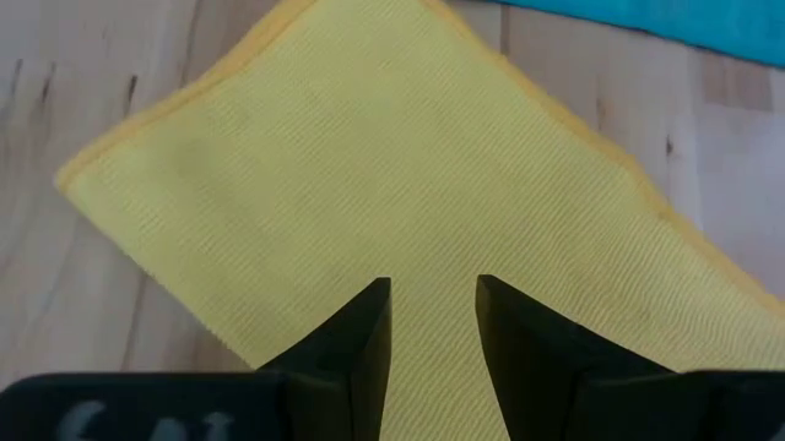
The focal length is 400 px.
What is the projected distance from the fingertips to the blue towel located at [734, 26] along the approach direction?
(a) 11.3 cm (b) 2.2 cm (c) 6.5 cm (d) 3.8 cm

(a)

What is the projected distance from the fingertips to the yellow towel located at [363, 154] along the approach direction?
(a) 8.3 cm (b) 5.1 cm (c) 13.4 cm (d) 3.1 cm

(b)

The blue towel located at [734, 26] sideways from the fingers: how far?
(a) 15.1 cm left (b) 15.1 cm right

(b)

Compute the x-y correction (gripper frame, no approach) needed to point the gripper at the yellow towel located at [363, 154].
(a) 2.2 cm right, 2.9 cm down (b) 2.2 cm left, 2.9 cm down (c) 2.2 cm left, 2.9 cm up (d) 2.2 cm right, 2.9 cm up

(c)

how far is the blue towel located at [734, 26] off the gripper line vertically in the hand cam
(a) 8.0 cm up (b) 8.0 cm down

(a)

